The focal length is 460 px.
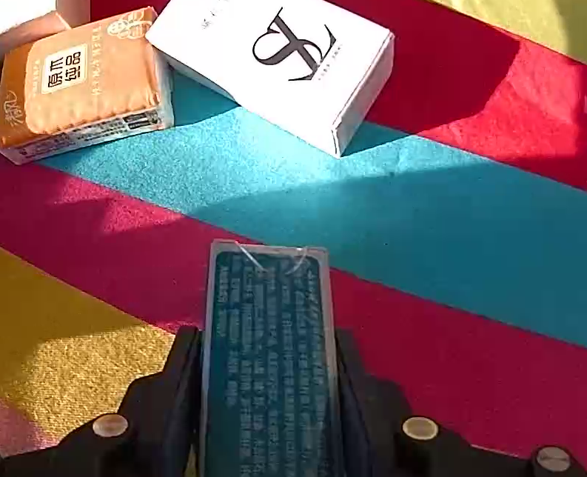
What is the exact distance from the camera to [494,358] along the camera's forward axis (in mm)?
124

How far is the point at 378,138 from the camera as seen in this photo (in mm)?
171

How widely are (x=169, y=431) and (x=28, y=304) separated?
8.1cm

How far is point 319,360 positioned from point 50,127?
13.1 cm

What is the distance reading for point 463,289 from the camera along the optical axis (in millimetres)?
137

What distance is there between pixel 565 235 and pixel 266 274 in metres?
0.117

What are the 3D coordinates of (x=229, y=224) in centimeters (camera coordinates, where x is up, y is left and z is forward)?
(0.5, 2.1, 15.1)

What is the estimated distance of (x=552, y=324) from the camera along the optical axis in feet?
0.425

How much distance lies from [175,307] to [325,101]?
8.2 cm

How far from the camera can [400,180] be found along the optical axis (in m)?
0.162

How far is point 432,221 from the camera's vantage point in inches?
6.00

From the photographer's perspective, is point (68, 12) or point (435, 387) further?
point (68, 12)

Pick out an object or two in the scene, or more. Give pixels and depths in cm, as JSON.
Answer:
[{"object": "large white box", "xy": [277, 55], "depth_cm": 15.0}, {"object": "teal pack", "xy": [266, 384], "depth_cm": 9.5}]

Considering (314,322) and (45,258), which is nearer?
(314,322)

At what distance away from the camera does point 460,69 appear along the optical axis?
0.587 feet

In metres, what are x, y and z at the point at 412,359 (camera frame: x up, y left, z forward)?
(-0.035, -0.034, 0.124)

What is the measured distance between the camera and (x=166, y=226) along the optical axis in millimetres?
149

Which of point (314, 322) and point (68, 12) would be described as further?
point (68, 12)
